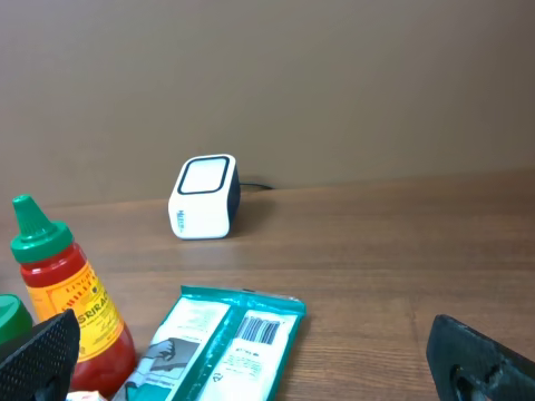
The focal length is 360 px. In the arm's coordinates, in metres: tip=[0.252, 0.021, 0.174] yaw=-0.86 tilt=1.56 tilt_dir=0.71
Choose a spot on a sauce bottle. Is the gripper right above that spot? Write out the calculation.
Sauce bottle: pixel (68, 295)
Spot straight below the gripper: below the picture
Error right in the picture ~ -0.152 m
Error up in the picture ~ 0.139 m
Picture right, in the arm's axes = (cos(yaw), sin(yaw)) = (cos(-0.86), sin(-0.86)) = (0.652, -0.758)
Picture up, in the arm's axes = (-sin(yaw), cos(yaw)) = (0.758, 0.652)
Move = error right * picture right + error up * picture up = -0.152 * (0.652, -0.758) + 0.139 * (0.758, 0.652) = (0.006, 0.206) m
Target = tip + move = (0.252, 0.021) + (0.006, 0.206) = (0.258, 0.227) m
Distance to move = sqrt(0.006**2 + 0.206**2) = 0.206 m
Lined up (within 0.02 m)? 0.206 >= 0.02, so no
